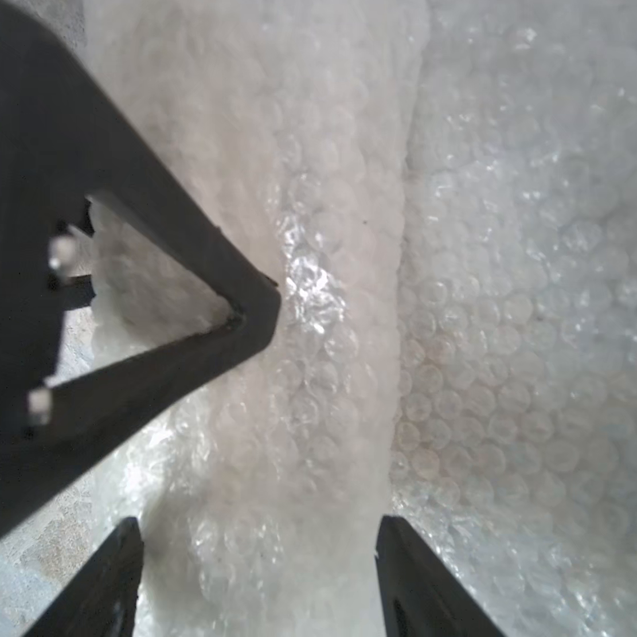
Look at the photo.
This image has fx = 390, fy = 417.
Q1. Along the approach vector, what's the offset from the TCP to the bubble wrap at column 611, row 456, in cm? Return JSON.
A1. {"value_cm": 3.4}

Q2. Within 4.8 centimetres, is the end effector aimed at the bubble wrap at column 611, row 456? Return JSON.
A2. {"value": false}

